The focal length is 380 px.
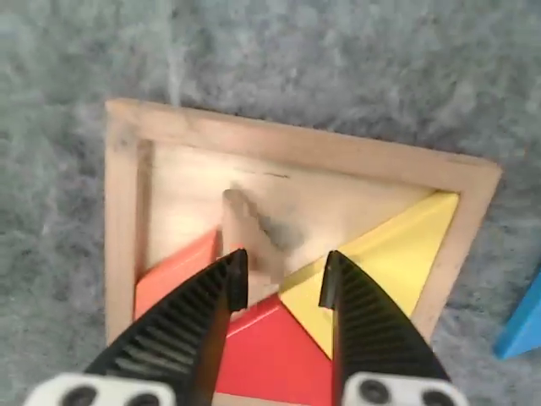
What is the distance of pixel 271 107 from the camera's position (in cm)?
12.0

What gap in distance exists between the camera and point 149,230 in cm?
13.6

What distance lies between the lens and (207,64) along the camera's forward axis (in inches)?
4.54

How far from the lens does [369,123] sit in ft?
0.40

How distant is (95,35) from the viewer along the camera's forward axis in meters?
0.11

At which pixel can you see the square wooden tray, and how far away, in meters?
(296, 144), 0.118 meters

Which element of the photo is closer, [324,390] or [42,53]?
[42,53]

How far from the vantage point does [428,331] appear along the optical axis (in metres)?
0.14

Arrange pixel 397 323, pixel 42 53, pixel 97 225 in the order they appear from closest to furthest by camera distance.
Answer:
1. pixel 397 323
2. pixel 42 53
3. pixel 97 225

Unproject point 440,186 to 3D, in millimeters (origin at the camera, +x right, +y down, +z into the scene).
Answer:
(51, -5, 121)

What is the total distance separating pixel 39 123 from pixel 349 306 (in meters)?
0.11

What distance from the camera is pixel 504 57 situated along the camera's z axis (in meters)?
0.11

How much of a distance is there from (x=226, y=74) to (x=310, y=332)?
9.6 cm

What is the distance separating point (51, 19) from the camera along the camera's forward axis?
0.11 meters

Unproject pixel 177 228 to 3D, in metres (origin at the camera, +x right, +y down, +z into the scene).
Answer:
(-0.036, 0.009, 0.136)

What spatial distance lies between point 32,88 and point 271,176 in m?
0.08

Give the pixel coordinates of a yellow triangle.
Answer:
(389, 263)

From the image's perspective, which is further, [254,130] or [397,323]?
[254,130]

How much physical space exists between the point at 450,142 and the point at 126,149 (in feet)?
0.34
